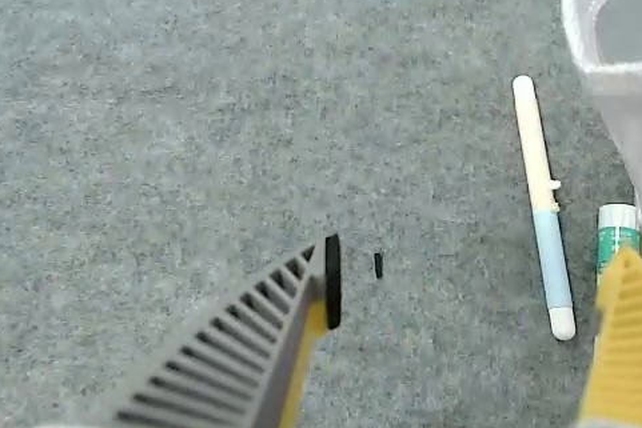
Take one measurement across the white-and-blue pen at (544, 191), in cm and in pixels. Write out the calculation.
Actual span ≈ 14.4 cm
Opposite edges: (526, 76), (567, 338)
Span in pixels = sqrt((567 - 526)^2 + (338 - 76)^2) = 265 px
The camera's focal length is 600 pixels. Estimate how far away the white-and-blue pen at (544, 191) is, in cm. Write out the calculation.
Depth = focal length * actual span / span in pixels = 600 * 14.4 / 265 = 32.6 cm
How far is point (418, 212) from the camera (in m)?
0.323
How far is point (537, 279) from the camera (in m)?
0.313
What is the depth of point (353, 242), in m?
0.317
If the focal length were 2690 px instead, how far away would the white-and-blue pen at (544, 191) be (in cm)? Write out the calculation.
Depth = focal length * actual span / span in pixels = 2690 * 14.4 / 265 = 146.2 cm
